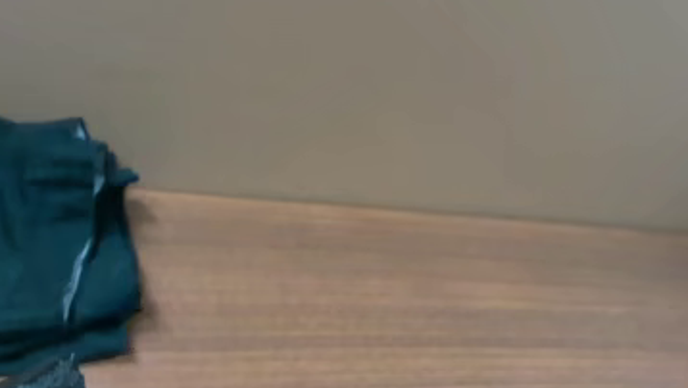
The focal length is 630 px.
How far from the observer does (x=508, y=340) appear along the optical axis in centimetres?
49.0

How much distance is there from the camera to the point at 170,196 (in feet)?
2.042

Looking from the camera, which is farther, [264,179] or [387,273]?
[264,179]

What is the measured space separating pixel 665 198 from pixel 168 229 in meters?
0.571

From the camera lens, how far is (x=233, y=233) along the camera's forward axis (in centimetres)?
57.9

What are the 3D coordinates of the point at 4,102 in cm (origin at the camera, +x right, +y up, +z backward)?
(-29.7, 8.1, -56.8)

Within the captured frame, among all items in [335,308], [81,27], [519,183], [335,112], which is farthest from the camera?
[519,183]

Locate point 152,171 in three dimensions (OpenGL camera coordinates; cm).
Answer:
(-18.4, 2.2, -62.1)

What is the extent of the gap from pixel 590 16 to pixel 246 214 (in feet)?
1.296

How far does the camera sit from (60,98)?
573 millimetres

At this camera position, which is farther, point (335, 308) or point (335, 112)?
point (335, 112)

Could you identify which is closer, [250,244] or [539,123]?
[250,244]

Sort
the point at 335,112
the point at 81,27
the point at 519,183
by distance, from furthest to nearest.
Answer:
the point at 519,183 > the point at 335,112 > the point at 81,27

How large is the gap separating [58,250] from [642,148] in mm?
599

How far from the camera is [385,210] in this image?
0.673 m

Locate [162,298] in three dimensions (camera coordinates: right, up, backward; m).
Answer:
(-0.132, -0.077, -0.474)

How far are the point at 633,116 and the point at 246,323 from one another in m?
0.478

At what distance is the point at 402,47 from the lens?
59.3 centimetres

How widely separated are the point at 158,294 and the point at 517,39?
0.405m

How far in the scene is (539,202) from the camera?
2.310ft

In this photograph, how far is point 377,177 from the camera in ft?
2.160

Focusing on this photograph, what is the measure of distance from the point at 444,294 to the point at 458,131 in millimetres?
189

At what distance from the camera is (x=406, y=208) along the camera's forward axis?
0.683m
